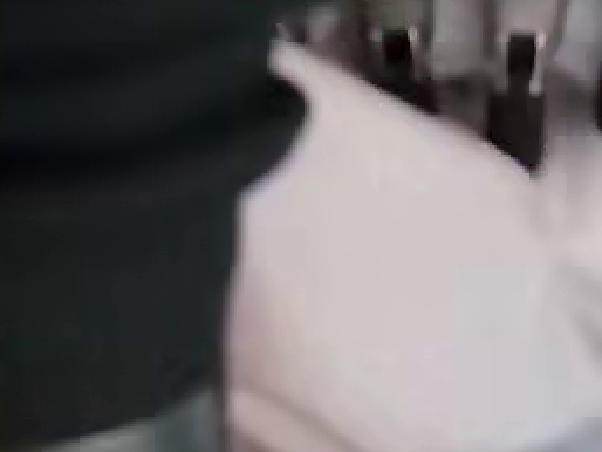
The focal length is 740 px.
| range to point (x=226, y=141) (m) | 0.061 |
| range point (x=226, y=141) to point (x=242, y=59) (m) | 0.006 |
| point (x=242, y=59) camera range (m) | 0.060 |
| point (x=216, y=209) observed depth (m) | 0.064 |
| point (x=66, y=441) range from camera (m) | 0.069 |
